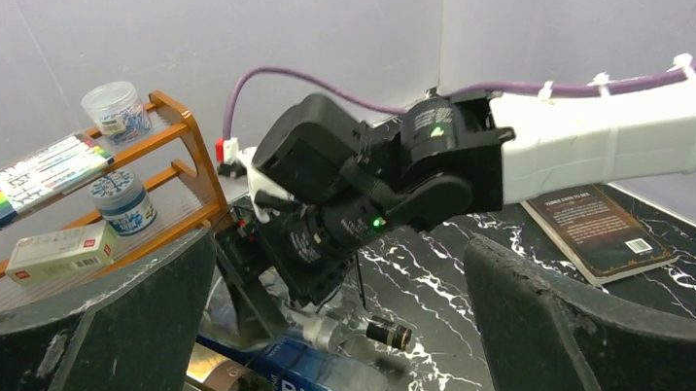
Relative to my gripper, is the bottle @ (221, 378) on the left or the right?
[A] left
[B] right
A
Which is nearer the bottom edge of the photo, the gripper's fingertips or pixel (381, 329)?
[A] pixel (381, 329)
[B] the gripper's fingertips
A
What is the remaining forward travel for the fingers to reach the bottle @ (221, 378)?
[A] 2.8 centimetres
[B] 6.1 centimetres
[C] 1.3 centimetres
A
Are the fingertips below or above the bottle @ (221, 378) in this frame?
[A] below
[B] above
B
